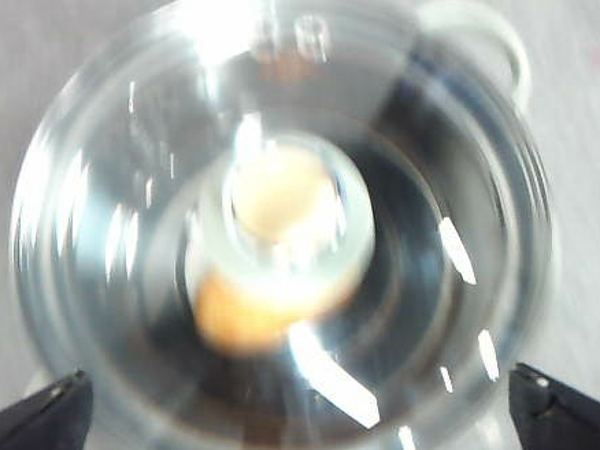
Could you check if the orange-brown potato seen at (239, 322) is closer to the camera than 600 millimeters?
Yes.
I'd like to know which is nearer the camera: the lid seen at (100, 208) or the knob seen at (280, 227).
The knob.
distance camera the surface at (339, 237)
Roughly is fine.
25 centimeters.
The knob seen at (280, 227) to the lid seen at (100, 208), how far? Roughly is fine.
13 centimeters.
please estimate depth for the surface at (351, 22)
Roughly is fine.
31 centimeters.
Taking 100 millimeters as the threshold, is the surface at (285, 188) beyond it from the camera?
Yes.
